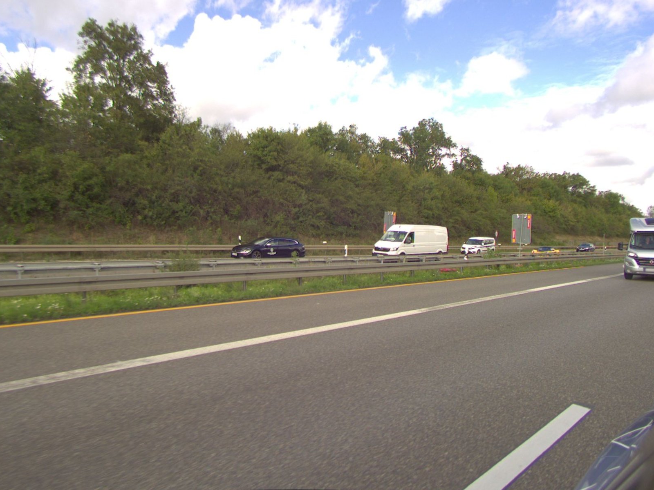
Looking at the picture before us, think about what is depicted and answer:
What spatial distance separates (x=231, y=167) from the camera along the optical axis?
3372 centimetres

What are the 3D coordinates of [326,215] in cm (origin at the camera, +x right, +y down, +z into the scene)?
(-10, -245, 3509)

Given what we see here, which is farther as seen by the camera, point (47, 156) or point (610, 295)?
point (47, 156)

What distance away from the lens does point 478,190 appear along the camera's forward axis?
59892 mm

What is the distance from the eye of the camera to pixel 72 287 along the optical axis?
7.74 meters

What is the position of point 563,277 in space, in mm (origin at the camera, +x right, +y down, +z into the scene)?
(10007, 1328, 18013)

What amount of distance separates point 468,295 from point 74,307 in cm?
968

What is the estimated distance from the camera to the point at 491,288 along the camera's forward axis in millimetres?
13399

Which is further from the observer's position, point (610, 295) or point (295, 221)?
point (295, 221)

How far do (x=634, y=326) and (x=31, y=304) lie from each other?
1137 cm

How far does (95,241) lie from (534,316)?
66.1 feet

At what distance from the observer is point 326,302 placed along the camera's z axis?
32.0ft

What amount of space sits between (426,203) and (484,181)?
31490mm

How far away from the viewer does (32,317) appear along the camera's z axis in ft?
23.3

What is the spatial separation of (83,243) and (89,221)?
3.07m

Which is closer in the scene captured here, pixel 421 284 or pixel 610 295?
pixel 610 295

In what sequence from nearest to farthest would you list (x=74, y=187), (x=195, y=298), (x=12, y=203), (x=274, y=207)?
(x=195, y=298) → (x=12, y=203) → (x=74, y=187) → (x=274, y=207)

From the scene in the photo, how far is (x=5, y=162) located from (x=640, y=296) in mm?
27686

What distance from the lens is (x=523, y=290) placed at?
13.0 metres

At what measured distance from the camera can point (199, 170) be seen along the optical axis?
1087 inches

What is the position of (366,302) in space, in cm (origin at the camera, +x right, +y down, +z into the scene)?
(95, 134, 992)

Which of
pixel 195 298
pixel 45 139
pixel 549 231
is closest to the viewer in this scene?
pixel 195 298

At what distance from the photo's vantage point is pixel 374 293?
459 inches
